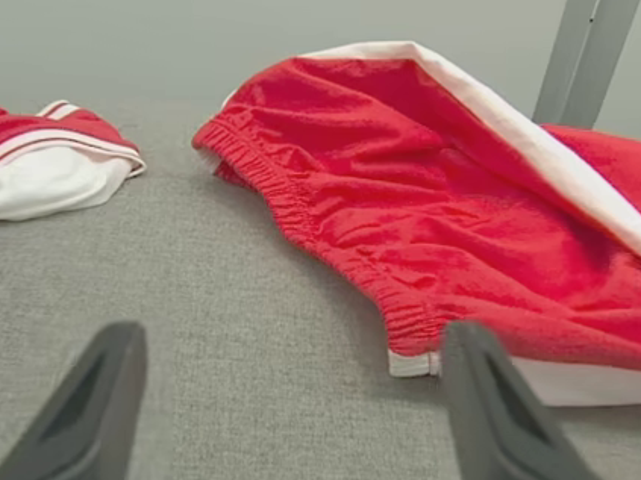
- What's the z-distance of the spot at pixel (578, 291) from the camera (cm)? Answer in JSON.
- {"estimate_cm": 31.5}
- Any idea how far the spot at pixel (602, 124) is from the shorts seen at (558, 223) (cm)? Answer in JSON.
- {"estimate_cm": 57.3}
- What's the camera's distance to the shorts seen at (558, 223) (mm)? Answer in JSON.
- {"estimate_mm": 347}
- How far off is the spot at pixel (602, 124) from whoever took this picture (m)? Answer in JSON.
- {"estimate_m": 0.867}
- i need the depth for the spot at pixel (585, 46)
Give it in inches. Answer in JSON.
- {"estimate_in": 32.4}
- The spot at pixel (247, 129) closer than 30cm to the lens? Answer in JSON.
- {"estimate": false}
